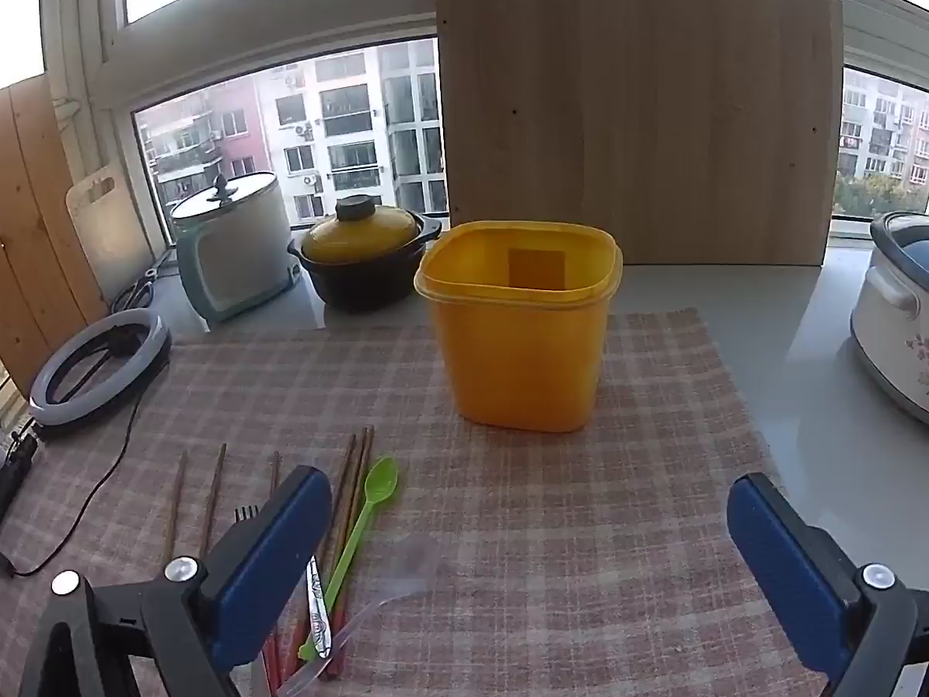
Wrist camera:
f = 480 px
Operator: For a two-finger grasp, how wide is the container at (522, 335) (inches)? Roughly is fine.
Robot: 5 inches.
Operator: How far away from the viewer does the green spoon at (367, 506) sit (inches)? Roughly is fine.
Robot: 13 inches.
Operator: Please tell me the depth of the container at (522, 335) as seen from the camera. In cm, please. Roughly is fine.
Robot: 32 centimetres.
